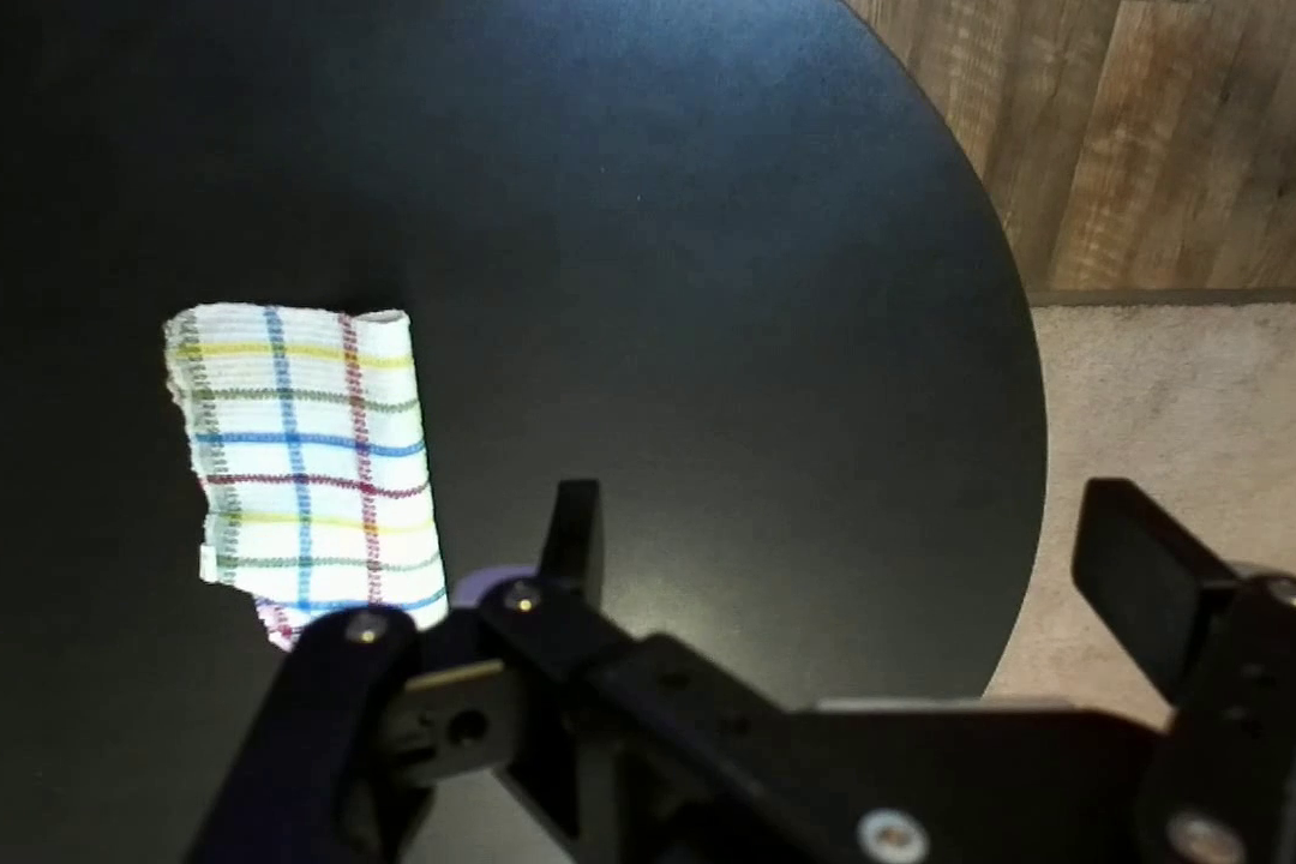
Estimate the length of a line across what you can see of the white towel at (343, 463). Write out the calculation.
Actual size ≈ 13.5 cm
Opposite edges: (199, 483), (426, 452)
Apparent size = √((426 - 199)² + (483 - 452)²) = 229 px
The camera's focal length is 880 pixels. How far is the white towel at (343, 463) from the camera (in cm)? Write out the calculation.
Depth = focal length × actual size / apparent size = 880 × 13.5 / 229 = 51.9 cm
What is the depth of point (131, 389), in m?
0.503
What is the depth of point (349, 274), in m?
0.496
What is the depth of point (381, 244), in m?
0.491
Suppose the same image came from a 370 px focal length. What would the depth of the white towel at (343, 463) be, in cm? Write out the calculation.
Depth = focal length × actual size / apparent size = 370 × 13.5 / 229 = 21.8 cm
